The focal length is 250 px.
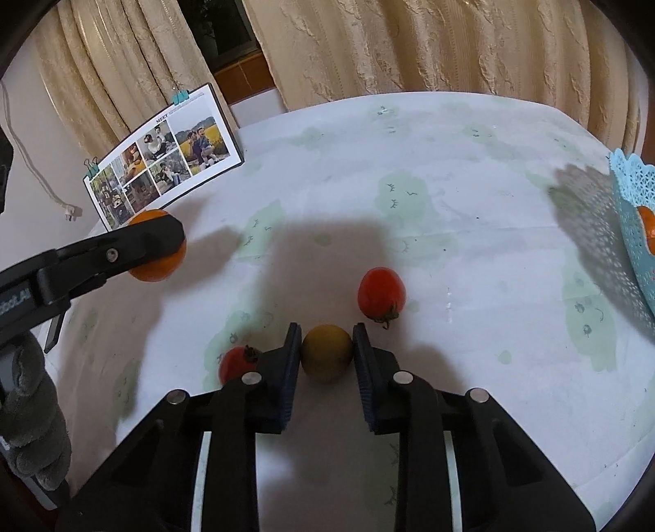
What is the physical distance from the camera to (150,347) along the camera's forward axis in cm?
16.6

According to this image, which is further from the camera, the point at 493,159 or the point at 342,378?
the point at 493,159

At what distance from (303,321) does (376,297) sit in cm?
4.9

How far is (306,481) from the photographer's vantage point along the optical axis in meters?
0.088

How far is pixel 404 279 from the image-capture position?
0.472 ft

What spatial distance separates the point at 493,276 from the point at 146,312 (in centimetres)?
28.1

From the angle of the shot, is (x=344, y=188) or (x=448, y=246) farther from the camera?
(x=344, y=188)

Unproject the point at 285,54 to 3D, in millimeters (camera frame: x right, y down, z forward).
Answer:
(-91, -499, 425)

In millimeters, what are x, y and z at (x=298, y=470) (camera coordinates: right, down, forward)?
(-13, 98, 93)

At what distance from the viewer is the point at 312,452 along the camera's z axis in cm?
9.8

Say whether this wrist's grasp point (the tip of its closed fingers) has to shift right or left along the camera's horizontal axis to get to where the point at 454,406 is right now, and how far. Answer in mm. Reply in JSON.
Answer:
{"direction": "right", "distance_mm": 43}

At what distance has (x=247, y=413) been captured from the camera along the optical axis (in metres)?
0.064

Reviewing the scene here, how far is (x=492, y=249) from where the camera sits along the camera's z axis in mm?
136

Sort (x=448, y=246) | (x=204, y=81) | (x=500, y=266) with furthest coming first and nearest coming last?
(x=204, y=81) > (x=448, y=246) > (x=500, y=266)

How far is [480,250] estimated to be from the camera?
0.139 metres

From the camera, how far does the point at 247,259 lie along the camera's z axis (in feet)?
0.640

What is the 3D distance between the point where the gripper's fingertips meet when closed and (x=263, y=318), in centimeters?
4.9

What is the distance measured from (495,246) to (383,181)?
0.114 m

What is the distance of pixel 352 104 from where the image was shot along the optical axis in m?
0.333

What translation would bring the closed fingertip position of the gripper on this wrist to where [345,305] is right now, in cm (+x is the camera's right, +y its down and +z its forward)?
(1.1, -1.5, 1.6)

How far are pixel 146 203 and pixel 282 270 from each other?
12.89 inches

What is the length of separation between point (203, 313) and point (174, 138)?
29.4 cm

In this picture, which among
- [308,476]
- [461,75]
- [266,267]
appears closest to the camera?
[308,476]

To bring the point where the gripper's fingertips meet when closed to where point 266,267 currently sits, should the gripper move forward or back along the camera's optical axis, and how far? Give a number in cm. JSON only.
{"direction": "forward", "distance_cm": 5.4}

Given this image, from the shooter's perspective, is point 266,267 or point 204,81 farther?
point 204,81

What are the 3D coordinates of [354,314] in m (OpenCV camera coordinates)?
(0.017, 0.026, 0.139)

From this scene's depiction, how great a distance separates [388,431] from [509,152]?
0.923 feet
